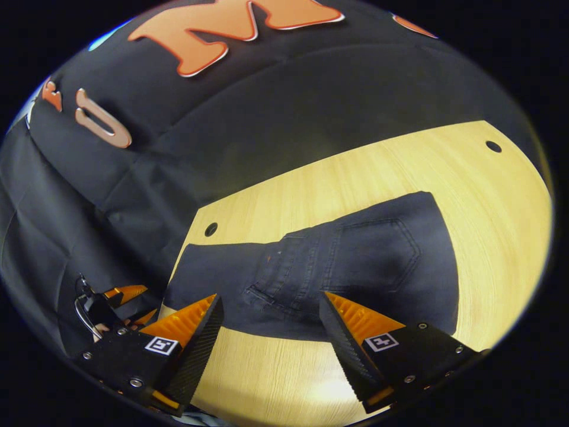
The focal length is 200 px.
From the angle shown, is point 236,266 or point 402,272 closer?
point 402,272

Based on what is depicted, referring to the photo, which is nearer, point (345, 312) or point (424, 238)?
point (345, 312)

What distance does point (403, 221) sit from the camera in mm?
211

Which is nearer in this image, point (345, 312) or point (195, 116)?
point (345, 312)

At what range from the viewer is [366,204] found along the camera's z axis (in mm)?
328

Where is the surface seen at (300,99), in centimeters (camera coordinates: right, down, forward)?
(4.0, -27.1, 33.3)

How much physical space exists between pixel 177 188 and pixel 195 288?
0.397 m

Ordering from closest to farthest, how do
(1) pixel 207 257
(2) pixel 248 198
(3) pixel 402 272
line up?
(3) pixel 402 272 < (1) pixel 207 257 < (2) pixel 248 198

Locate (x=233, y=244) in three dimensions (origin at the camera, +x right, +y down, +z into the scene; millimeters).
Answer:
(-121, 82, 432)

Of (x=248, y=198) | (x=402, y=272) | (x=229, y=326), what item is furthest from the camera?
(x=248, y=198)

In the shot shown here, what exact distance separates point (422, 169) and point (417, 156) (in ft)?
0.176

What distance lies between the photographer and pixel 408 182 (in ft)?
1.007

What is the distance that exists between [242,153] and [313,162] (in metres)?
0.193

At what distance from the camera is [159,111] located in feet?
1.057

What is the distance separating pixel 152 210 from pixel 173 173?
0.196 metres

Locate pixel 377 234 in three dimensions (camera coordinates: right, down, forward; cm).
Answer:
(12.1, 3.0, 22.4)

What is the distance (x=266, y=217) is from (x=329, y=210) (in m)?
0.155

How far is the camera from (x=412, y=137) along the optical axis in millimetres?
371

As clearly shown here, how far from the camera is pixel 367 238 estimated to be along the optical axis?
22.9cm

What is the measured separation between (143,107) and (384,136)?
2.026 ft

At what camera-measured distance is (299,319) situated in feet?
0.667

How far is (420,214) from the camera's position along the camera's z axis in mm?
203

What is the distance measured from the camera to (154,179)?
0.522 m
